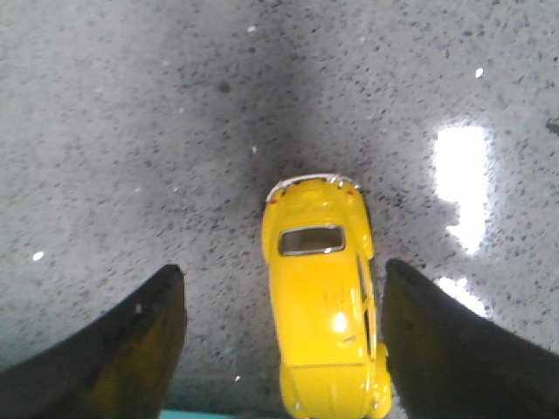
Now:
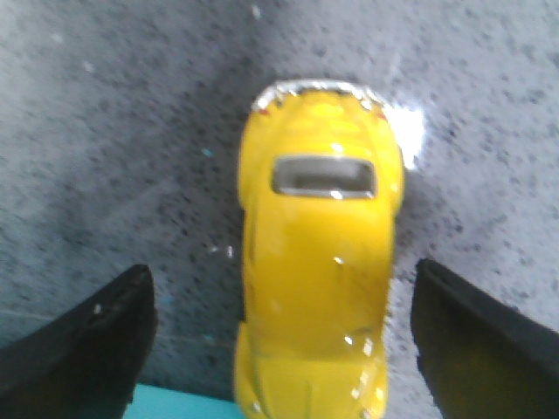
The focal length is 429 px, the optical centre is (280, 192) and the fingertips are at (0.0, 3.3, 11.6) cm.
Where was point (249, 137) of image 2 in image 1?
[266, 221]
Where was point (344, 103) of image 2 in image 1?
[324, 187]
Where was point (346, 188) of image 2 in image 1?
[327, 246]
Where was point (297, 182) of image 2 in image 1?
[295, 247]
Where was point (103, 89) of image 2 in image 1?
[168, 215]
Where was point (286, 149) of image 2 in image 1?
[287, 225]
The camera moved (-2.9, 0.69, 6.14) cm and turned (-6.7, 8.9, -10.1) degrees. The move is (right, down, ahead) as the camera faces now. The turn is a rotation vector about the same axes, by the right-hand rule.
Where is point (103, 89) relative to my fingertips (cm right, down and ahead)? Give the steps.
Same point in image 1: (168, 215)
Lens distortion: small
Without the rotation = (168, 215) rotated by (6.7, -8.9, 10.1) degrees = (95, 137)
Shift in y = 137 - 89 = 48 px
Pixels from centre = 137 - 192 = -55 px
Depth = (focal length × move down - pixels from centre × move ahead) / shift = (429 × 0.69 - (-55) × 6.14) / 48 = (296.01 - (-337.7)) / 48 = 633.71 / 48 = 13.2 cm
Right of the camera = (x - centre x) × depth / focal length = (103 - 280) × 13.2 / 429 = -5.4 cm
Down from the camera = (y - centre y) × depth / focal length = (89 - 192) × 13.2 / 429 = -3.2 cm
From the fingertips = (right, down, depth) - fingertips = (-5.4, -3.2, 13.2) - (0.0, 3.3, 11.6) = (-5.4, -6.5, 1.6) cm
Would closing now pinch that exact spot? no
